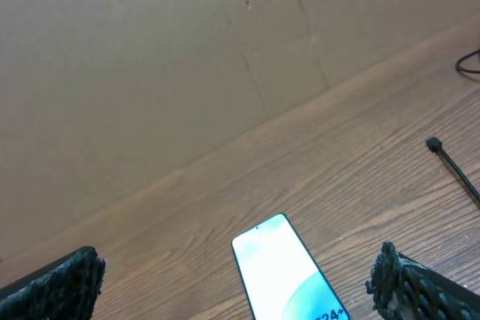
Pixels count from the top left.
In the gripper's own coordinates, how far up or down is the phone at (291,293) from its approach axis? Down: 6.0in.
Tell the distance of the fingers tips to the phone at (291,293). About 7.7in.
